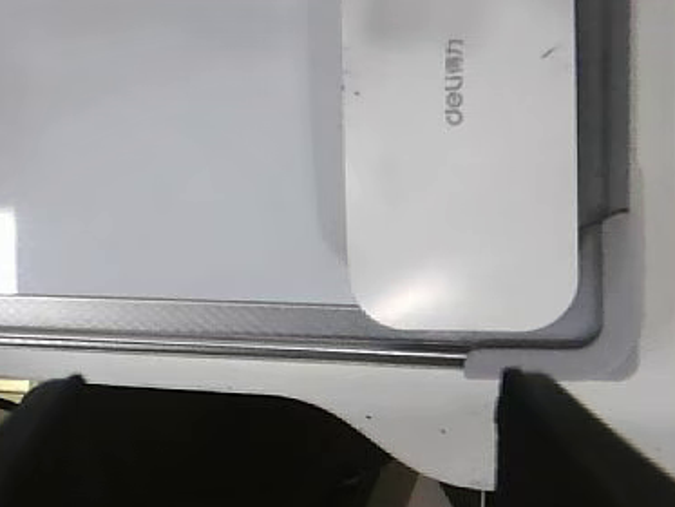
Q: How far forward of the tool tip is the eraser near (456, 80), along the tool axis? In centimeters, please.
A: 13 centimeters
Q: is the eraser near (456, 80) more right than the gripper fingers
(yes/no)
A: yes
